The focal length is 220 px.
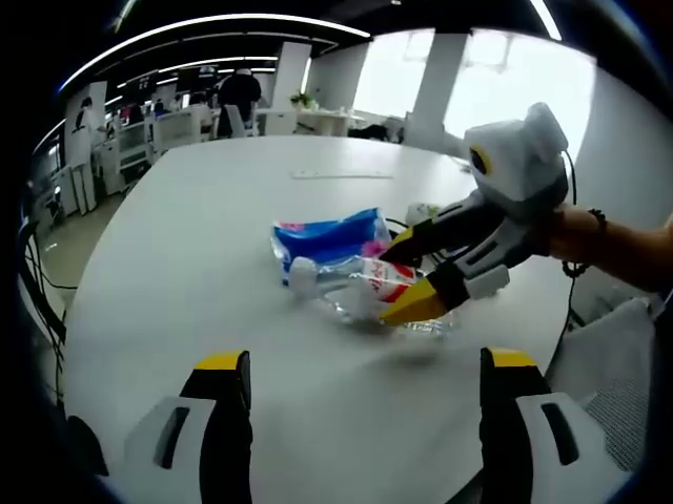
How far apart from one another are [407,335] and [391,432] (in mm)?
101

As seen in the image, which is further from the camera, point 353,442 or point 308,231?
point 308,231

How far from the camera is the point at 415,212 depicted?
32.9 cm

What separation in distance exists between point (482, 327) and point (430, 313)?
0.459 feet

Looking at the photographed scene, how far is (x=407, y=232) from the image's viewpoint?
217mm

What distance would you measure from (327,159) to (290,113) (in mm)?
2674

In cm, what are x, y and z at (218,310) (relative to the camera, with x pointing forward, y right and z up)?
(18.5, -14.0, -5.2)

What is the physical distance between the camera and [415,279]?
19.7cm

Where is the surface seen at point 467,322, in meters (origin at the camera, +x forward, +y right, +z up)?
(0.241, 0.131, -0.079)

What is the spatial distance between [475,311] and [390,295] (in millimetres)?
149

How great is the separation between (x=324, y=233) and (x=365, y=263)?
7.9cm

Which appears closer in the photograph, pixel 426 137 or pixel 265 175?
pixel 265 175

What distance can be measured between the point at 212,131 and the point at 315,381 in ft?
9.548

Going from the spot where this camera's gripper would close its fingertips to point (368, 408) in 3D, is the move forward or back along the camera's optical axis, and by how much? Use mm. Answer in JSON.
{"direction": "forward", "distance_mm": 24}

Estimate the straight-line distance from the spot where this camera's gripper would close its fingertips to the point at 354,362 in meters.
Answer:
0.070

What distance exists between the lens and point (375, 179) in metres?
0.565

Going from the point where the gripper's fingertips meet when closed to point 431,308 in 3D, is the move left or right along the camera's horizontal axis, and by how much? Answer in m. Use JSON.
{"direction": "right", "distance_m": 0.054}

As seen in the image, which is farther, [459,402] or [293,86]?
[293,86]

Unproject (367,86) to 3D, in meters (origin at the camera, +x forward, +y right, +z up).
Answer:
(3.371, 0.149, 3.299)

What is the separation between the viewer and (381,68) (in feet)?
9.768

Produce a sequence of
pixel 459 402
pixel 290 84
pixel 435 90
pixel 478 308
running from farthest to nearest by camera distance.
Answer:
pixel 290 84 → pixel 435 90 → pixel 478 308 → pixel 459 402

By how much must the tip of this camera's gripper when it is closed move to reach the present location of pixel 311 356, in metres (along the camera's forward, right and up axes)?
(0.052, -0.039, -0.034)

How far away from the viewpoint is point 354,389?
0.161 meters

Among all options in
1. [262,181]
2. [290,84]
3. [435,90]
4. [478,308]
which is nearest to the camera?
[478,308]

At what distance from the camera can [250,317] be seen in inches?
7.50

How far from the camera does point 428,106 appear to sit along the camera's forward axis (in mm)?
2494

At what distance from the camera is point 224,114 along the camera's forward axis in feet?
5.526
